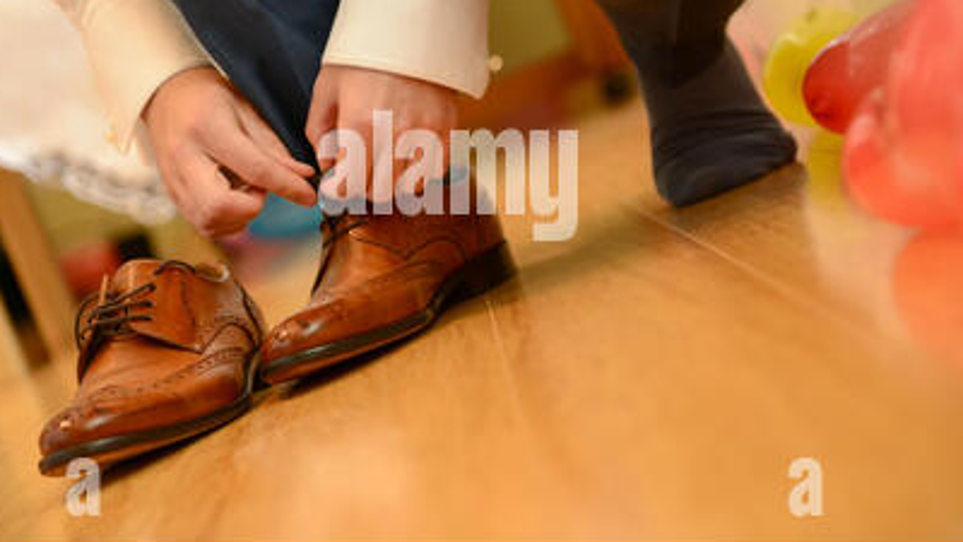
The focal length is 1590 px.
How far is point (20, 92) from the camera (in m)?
2.36
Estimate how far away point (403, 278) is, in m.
1.31
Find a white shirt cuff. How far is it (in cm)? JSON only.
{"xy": [417, 3], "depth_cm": 124.5}
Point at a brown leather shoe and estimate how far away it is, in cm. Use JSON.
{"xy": [386, 285], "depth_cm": 129.6}
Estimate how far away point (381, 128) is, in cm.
123.1
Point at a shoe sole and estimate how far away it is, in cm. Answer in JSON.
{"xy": [403, 328], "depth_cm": 130.6}
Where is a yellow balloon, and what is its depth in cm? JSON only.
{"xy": [800, 61], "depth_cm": 173.5}
